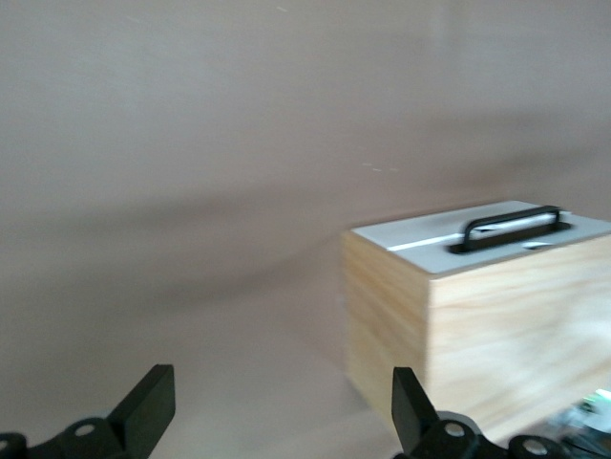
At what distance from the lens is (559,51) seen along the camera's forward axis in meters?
0.608

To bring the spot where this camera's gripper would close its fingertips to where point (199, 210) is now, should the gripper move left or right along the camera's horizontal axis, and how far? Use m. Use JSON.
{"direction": "left", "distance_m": 0.123}

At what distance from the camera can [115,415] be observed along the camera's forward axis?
0.379ft

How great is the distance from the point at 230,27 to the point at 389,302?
36.8 cm

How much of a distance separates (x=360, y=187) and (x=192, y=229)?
9.43 inches

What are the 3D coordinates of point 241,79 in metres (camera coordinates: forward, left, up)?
(0.433, 0.079, 0.181)

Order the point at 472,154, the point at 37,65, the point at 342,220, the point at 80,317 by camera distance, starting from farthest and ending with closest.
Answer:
the point at 472,154 → the point at 342,220 → the point at 80,317 → the point at 37,65

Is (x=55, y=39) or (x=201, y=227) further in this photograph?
(x=201, y=227)

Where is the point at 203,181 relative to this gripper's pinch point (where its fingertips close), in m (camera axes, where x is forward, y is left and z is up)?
(0.281, 0.116, 0.125)

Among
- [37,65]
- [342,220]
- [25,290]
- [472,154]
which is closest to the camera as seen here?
[37,65]

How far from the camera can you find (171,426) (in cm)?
50.8

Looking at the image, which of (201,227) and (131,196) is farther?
(201,227)

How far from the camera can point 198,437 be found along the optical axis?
534 mm

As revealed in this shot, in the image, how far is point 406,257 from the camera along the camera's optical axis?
0.427 meters

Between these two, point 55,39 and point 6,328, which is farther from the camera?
point 6,328

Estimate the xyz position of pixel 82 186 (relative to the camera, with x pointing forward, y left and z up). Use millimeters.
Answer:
(397, 244, 51)

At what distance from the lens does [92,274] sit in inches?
16.65

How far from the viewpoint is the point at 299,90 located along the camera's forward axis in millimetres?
464

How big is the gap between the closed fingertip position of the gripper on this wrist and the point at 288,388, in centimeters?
44.6

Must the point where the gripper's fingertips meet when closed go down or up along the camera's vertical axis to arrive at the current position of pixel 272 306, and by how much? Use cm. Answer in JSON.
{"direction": "down", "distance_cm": 4.0}

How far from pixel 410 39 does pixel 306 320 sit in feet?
1.389

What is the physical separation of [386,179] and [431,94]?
5.52 inches

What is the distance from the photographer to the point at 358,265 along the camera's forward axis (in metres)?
0.512

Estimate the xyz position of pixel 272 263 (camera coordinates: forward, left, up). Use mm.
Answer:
(508, 49, -40)

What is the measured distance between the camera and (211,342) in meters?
0.502

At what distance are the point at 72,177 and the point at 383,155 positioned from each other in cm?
39.1

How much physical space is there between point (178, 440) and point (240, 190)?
1.199 ft
